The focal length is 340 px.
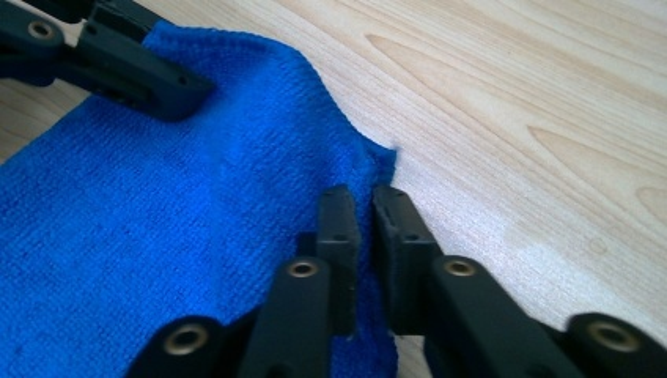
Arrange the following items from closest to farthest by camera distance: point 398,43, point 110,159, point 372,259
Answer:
point 372,259 < point 110,159 < point 398,43

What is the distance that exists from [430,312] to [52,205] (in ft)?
0.368

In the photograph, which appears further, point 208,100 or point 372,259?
point 208,100

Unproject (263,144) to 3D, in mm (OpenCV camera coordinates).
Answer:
(-18, -12, 92)

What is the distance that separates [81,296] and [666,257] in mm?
173

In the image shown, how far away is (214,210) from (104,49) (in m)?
0.057

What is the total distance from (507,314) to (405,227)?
1.10 inches

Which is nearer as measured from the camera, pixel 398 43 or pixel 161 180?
pixel 161 180

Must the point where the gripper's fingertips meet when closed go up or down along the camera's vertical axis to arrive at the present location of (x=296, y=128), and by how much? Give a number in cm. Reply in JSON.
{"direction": "up", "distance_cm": 2.5}

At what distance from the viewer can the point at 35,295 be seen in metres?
0.094

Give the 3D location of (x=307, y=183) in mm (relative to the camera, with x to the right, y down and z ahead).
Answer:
(-7, -2, 91)

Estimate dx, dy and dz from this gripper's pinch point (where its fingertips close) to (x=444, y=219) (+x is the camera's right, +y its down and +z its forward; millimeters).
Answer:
(28, 2, 1)

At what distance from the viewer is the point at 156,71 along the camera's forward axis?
10.5cm

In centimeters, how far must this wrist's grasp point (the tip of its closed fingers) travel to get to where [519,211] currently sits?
5.3

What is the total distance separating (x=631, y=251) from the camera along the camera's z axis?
4.17 inches

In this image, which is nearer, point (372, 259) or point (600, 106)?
point (372, 259)

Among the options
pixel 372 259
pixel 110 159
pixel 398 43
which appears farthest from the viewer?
pixel 398 43

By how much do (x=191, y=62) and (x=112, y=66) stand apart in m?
0.024

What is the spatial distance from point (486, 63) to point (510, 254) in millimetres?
78

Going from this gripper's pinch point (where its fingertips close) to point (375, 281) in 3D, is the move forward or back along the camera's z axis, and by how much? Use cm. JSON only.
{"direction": "back", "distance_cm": 2.6}

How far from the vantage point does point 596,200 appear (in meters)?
0.113

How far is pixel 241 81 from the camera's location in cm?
10.5

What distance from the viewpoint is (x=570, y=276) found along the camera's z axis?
104mm

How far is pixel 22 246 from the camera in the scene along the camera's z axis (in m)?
0.099

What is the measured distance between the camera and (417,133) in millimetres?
127

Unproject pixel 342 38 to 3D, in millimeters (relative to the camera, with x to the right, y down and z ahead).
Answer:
(4, -66, 147)

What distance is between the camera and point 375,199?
0.301ft
